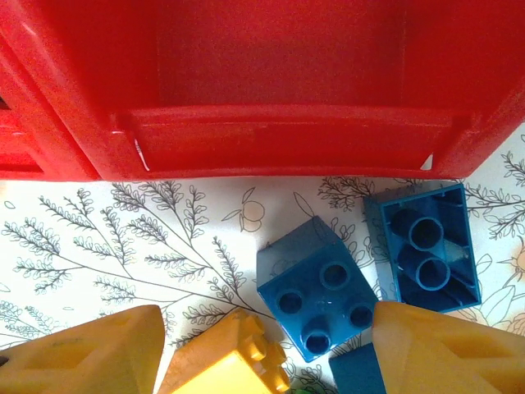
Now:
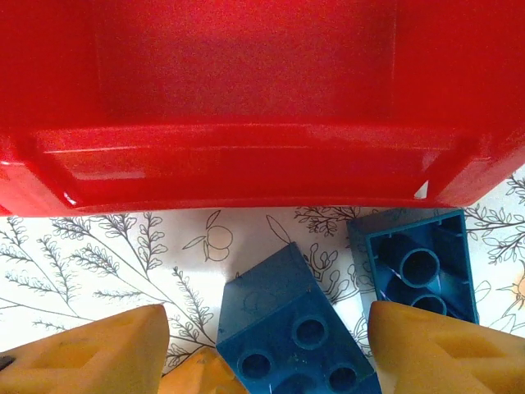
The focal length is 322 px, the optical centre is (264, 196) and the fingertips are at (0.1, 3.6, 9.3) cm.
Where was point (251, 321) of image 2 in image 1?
[287, 269]
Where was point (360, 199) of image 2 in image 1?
[375, 170]
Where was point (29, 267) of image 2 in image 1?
[93, 234]
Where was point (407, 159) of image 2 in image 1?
[413, 135]
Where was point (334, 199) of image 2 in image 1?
[353, 170]
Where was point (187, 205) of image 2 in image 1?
[234, 173]
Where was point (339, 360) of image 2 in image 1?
[358, 301]
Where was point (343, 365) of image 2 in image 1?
[361, 304]
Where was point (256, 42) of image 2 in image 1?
[286, 45]
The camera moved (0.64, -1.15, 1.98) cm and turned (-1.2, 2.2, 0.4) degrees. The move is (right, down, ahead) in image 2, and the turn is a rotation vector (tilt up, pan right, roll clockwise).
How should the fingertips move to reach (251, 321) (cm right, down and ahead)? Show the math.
In image 1: (287, 269)
Lens distortion: small
Corrected for the turn = (287, 269) rotated by (1.2, -2.2, -0.4) degrees = (275, 262)
Disparity in y = 262 - 321 = -59 px
Pixels from centre = 262 - 196 = 66 px
Depth = (focal length * move down - pixels from centre * move ahead) / disparity = (322 * (-1.15) - 66 * 1.98) / (-59) = (-370.3 - 130.68) / (-59) = -500.98 / (-59) = 8.5 cm
Right of the camera = (x - centre x) * depth / focal length = (251 - 264) * 8.5 / 322 = -0.3 cm
Down from the camera = (y - centre y) * depth / focal length = (321 - 196) * 8.5 / 322 = 3.3 cm
Offset = (right, down, depth) - fingertips = (-0.3, 3.3, 8.5) - (0.1, 3.6, 9.3) = (-0.4, -0.3, -0.8) cm
Between the fingers? yes
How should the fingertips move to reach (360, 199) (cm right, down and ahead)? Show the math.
In image 1: (375, 170)
Lens distortion: small
Corrected for the turn = (375, 170) rotated by (1.2, -2.2, -0.4) degrees = (361, 163)
Disparity in y = 163 - 199 = -36 px
Pixels from centre = 163 - 196 = -33 px
Depth = (focal length * move down - pixels from centre * move ahead) / disparity = (322 * (-1.15) - (-33) * 1.98) / (-36) = (-370.3 - (-65.34)) / (-36) = -304.96 / (-36) = 8.5 cm
Right of the camera = (x - centre x) * depth / focal length = (360 - 264) * 8.5 / 322 = 2.5 cm
Down from the camera = (y - centre y) * depth / focal length = (199 - 196) * 8.5 / 322 = 0.1 cm
Offset = (right, down, depth) - fingertips = (2.5, 0.1, 8.5) - (0.1, 3.6, 9.3) = (2.4, -3.5, -0.8) cm
Between the fingers? no
